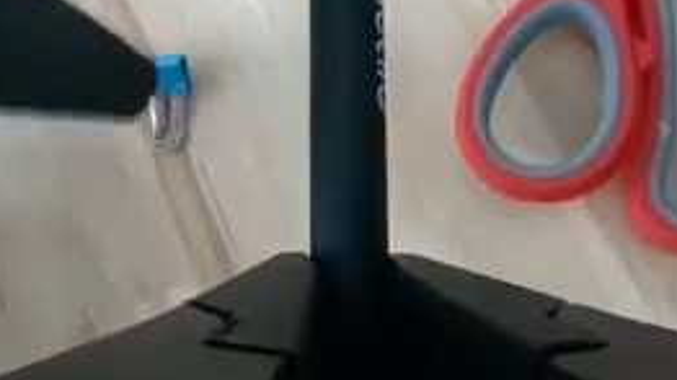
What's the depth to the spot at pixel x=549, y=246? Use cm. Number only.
20.1
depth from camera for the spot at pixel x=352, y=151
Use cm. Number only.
9.8
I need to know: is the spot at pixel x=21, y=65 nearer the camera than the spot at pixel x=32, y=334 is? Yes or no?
yes
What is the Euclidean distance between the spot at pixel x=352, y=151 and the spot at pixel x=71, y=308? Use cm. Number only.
15.3
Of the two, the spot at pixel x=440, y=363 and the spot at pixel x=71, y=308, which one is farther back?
spot at pixel x=71, y=308
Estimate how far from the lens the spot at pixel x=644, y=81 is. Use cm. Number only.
19.0
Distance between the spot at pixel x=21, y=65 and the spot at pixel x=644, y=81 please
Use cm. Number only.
13.4
